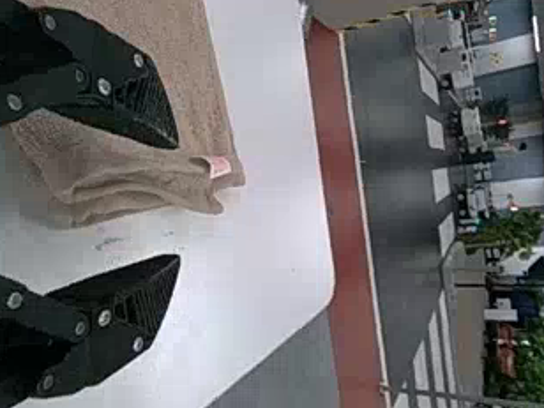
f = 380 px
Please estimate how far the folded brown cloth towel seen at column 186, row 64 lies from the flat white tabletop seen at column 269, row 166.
about 13.8 cm

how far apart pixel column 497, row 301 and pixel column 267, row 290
about 1434.5 cm

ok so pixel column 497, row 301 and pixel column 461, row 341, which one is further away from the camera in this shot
pixel column 497, row 301

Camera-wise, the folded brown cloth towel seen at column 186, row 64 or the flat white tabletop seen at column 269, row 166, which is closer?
the folded brown cloth towel

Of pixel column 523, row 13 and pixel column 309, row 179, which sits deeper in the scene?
pixel column 523, row 13

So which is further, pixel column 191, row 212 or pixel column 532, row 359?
pixel column 532, row 359

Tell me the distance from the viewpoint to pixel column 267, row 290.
about 38.8 cm

